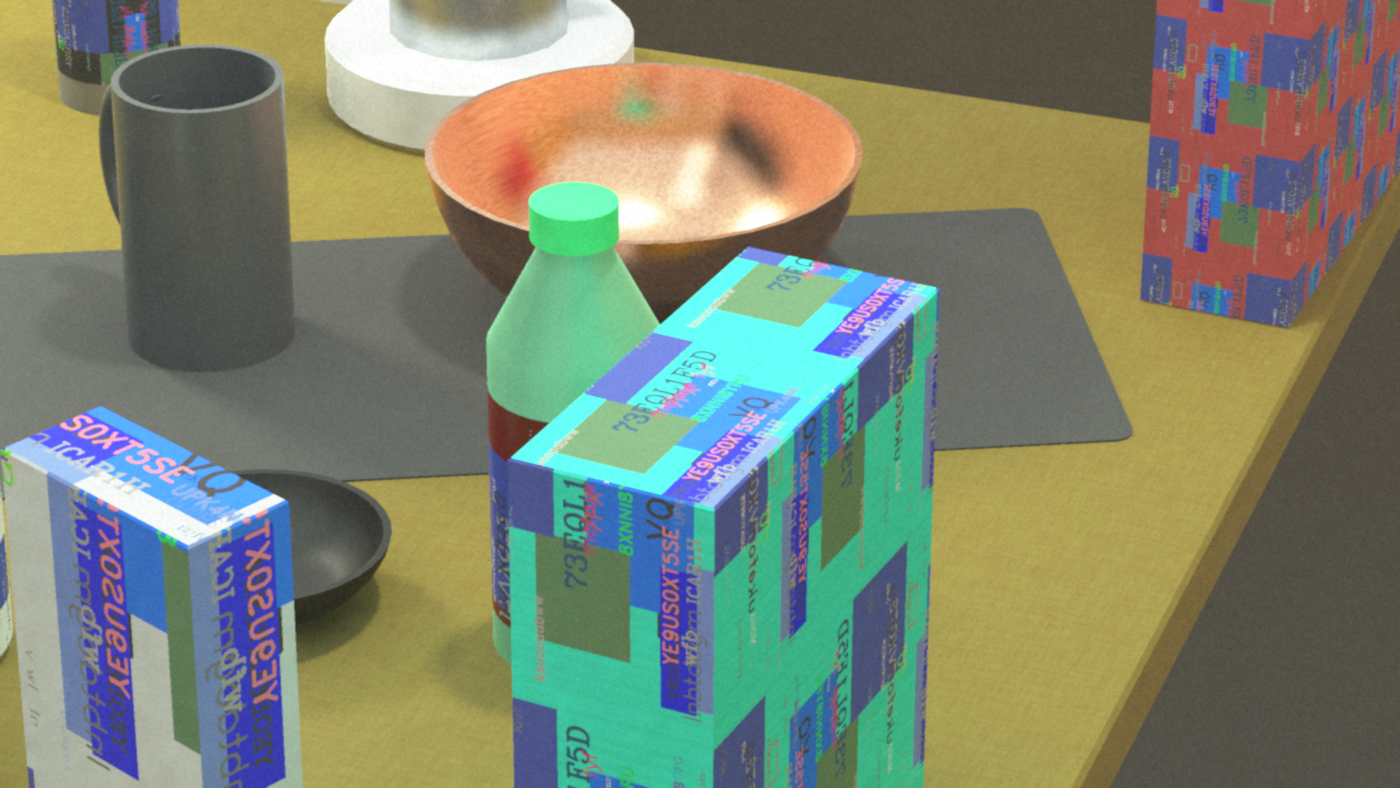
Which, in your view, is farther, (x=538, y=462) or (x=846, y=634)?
(x=846, y=634)

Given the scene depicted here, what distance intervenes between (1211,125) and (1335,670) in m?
1.27

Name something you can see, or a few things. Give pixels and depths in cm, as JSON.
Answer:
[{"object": "bowl", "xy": [657, 164], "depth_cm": 176.5}]

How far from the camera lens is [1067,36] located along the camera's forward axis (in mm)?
3859

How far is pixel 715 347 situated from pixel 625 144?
1.688ft

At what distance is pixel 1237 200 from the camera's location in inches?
66.22

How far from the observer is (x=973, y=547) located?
154.1 centimetres

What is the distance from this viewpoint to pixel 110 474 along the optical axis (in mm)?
1216

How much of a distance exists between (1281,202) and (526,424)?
0.40 metres

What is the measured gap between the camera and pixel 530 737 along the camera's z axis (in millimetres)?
1238

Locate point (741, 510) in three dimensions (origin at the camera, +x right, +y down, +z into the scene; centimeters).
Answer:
(1.2, 3.3, 119.0)

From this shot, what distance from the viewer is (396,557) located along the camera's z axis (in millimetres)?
1534

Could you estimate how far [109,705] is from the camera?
1.24 m

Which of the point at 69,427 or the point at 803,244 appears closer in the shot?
the point at 69,427

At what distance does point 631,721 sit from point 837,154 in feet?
1.76

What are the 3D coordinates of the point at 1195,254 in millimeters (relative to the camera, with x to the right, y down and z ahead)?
(199, -56, 1700)

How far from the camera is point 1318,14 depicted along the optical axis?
1.64 meters
